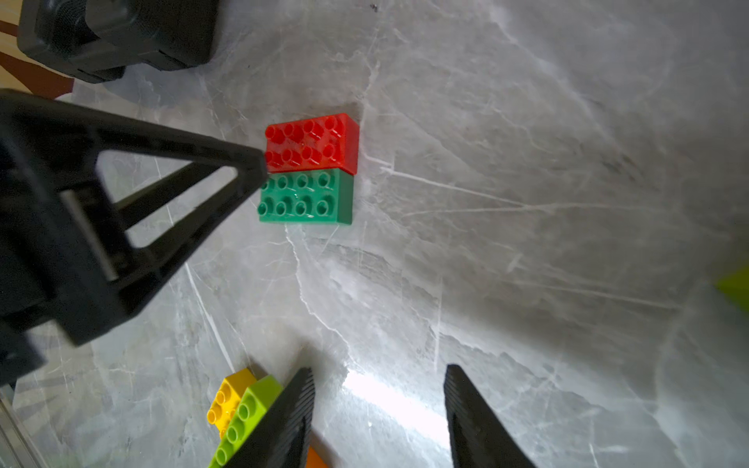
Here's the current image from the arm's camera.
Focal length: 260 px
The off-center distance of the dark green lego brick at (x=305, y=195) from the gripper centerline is 4.5cm to the left.
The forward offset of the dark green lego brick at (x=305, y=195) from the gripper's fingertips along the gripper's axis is 10.0cm.
